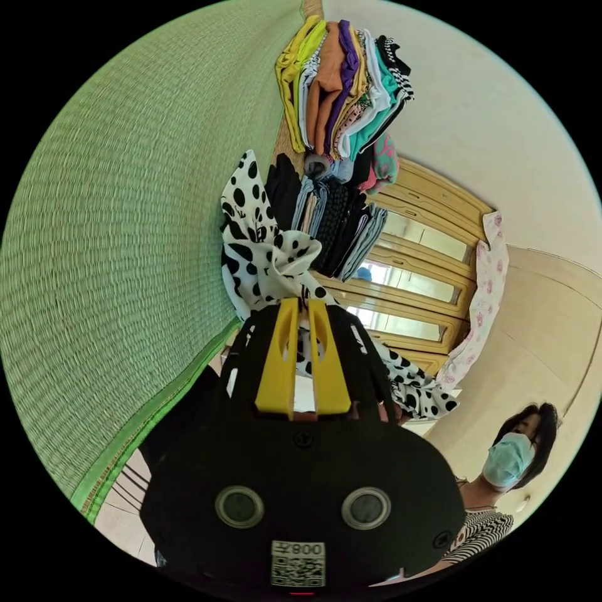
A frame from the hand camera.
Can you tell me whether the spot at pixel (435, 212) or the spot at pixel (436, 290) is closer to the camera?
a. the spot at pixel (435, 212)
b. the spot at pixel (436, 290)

a. the spot at pixel (435, 212)

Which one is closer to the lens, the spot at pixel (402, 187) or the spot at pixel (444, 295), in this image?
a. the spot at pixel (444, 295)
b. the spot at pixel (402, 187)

b. the spot at pixel (402, 187)

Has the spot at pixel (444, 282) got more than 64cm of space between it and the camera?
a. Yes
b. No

a. Yes

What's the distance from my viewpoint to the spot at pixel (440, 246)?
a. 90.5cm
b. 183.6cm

a. 90.5cm

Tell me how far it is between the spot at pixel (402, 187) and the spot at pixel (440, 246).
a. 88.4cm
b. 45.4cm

b. 45.4cm

